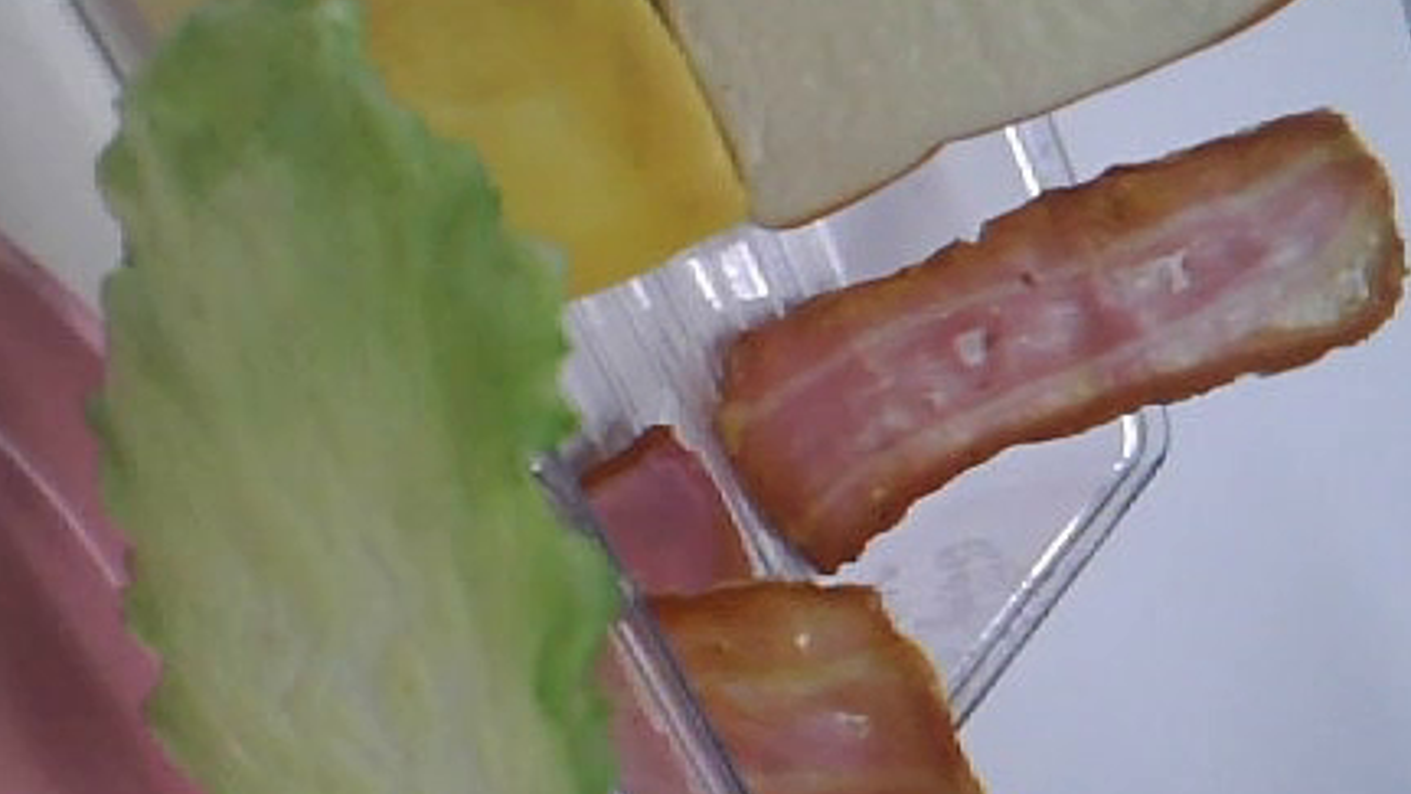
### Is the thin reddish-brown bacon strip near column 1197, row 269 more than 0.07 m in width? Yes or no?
No.

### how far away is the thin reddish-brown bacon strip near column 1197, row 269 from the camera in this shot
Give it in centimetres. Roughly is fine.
Maybe 28 cm.

